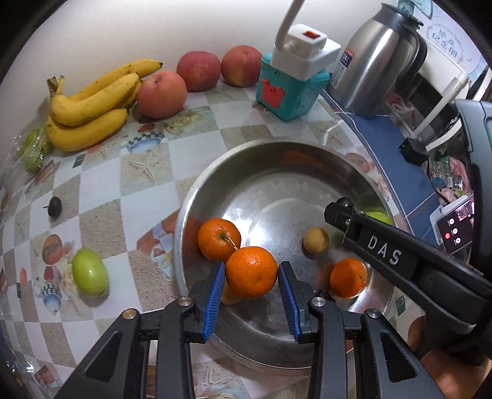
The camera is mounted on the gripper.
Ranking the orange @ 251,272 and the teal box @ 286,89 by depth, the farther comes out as the teal box.
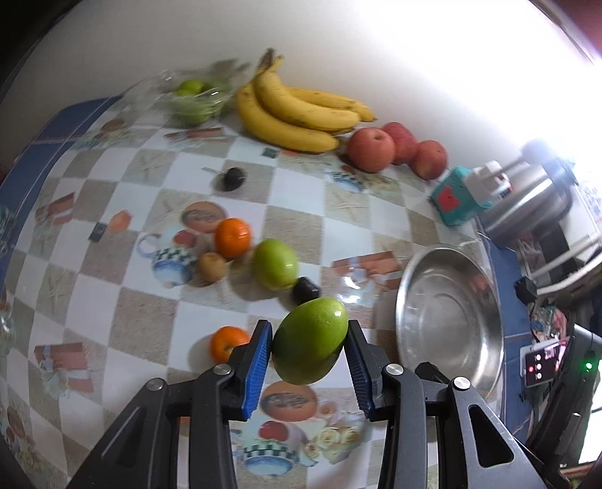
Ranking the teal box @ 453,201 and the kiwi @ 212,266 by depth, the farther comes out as the teal box.
